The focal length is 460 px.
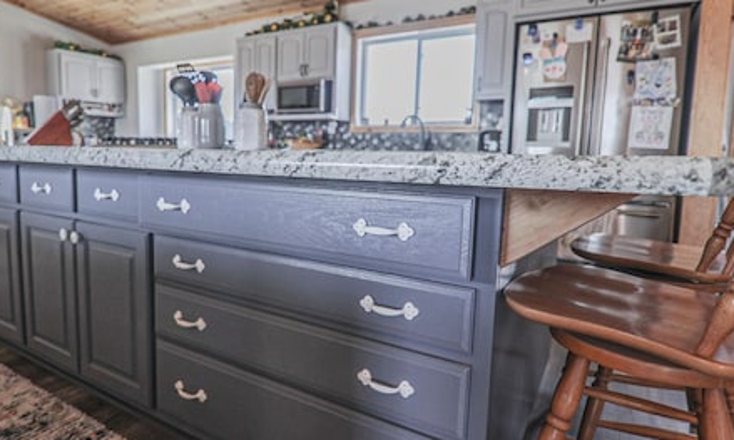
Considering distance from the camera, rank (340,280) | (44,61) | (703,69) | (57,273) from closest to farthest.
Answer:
(340,280)
(57,273)
(703,69)
(44,61)

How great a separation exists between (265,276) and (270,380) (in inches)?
10.3

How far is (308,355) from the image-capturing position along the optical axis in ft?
3.51

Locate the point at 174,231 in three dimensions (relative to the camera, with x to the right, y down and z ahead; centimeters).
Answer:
(-55, 3, 124)

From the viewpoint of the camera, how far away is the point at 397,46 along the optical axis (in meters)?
4.64

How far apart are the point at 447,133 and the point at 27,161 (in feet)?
11.4

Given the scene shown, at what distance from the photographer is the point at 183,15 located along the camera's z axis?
5531 millimetres

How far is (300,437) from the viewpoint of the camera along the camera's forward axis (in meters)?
1.12

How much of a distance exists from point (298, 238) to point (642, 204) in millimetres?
2645

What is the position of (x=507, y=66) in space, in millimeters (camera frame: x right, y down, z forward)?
(979, -1107, 3406)

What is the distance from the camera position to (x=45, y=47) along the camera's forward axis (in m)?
5.94

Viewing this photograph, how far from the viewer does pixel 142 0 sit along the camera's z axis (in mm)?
5237

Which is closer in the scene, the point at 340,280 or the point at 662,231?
the point at 340,280

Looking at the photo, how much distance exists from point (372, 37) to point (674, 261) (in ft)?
12.4

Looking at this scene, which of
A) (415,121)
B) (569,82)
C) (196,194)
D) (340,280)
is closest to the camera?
(340,280)

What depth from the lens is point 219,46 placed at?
571 centimetres

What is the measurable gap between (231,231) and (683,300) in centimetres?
104

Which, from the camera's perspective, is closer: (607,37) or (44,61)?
(607,37)

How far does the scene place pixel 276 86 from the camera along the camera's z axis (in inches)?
185

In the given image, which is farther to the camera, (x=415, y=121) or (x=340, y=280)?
(x=415, y=121)

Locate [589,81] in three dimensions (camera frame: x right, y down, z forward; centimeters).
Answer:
(136, -87, 304)

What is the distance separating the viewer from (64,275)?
152cm

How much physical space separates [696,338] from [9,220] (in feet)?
7.08
